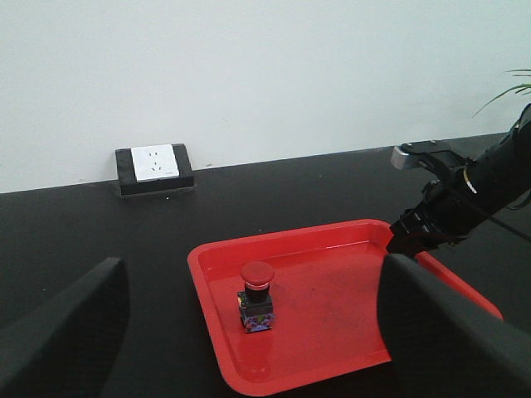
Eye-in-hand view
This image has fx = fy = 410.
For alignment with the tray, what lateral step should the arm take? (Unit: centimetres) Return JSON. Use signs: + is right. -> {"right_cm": 8.2}
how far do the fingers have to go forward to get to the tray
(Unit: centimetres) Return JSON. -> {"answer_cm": 27.6}
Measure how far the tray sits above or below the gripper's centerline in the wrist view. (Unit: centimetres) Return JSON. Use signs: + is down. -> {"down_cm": 27.2}
